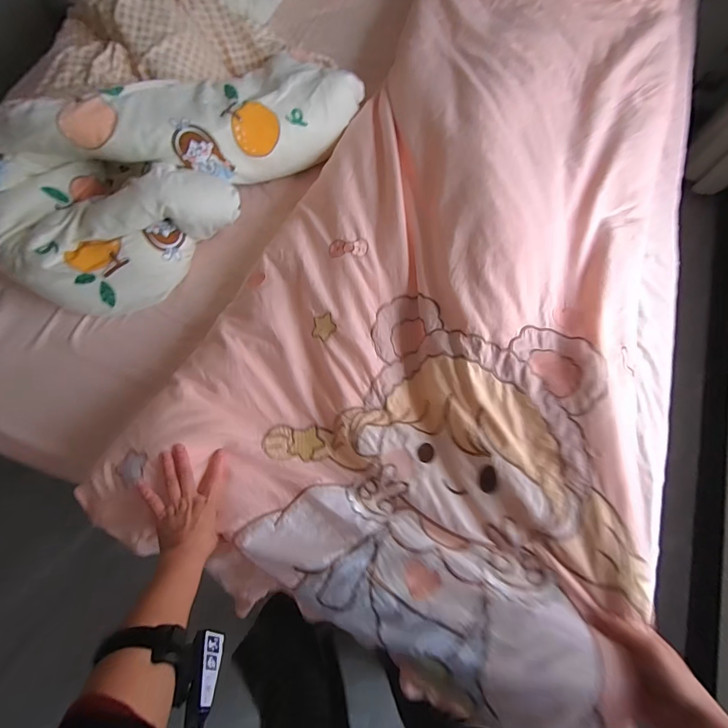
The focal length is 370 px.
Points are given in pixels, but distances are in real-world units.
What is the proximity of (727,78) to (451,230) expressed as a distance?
4.692 feet

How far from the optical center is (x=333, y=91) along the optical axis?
0.753 metres

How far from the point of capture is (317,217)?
0.707m

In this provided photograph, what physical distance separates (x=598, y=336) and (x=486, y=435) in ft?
0.776

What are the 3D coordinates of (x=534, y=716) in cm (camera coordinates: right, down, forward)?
(16.7, 34.6, 38.7)

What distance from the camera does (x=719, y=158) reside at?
1241 mm

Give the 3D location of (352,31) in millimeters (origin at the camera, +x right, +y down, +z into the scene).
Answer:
(-36, -927, 1002)

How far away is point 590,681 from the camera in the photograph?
1.245 ft

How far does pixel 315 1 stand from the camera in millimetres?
992

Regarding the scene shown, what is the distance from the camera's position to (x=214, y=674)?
0.350 m

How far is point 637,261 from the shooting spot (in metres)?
0.716

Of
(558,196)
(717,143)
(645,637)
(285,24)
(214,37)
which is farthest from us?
(717,143)

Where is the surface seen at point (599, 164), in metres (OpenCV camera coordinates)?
(0.467, -0.399, 0.749)

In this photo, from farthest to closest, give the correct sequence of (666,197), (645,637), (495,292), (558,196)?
(666,197) > (558,196) > (495,292) > (645,637)

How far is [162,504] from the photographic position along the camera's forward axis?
464mm

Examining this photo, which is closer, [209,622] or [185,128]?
[185,128]

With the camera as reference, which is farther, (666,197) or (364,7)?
(364,7)

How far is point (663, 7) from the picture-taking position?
2.882 feet

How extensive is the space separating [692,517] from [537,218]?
3.390 feet

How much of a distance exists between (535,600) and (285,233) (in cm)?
67.1

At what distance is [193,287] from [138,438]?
1.053 ft

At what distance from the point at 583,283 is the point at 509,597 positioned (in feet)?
1.640

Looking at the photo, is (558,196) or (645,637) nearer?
(645,637)
